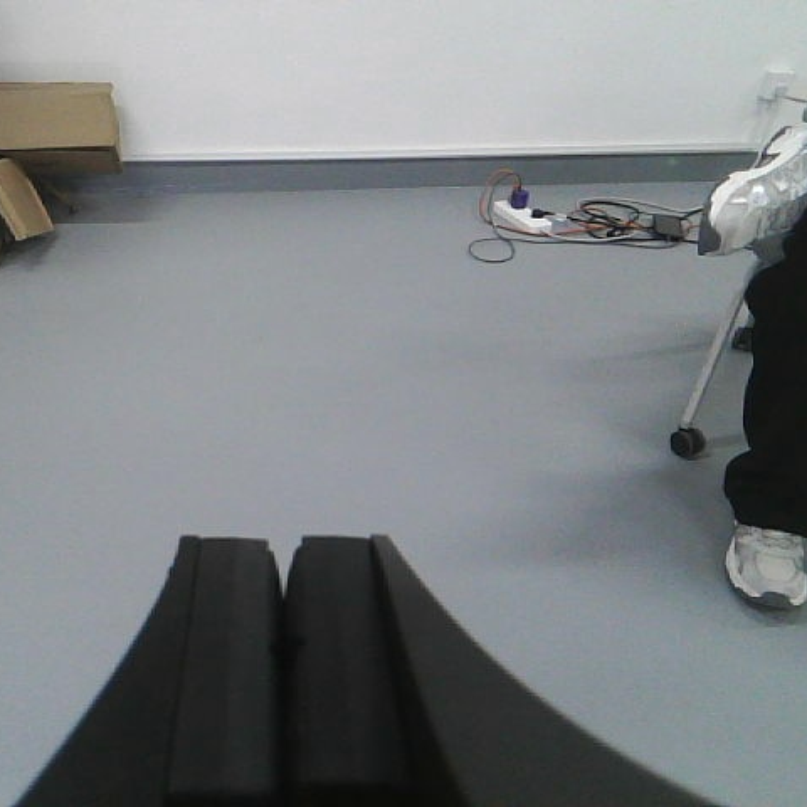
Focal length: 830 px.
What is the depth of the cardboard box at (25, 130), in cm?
245.1
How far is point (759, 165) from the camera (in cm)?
121.5
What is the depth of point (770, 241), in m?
1.266
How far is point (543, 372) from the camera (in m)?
1.873
